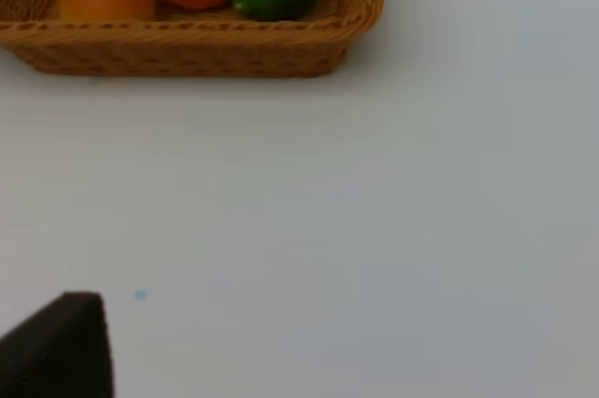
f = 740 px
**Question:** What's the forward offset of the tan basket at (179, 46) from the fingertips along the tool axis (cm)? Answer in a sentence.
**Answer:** In the pointing direction, the distance still to close between the jaws and the tan basket at (179, 46) is 39.2 cm.

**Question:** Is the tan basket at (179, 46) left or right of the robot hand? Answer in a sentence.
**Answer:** The side of the gripper that the tan basket at (179, 46) is on is the left.

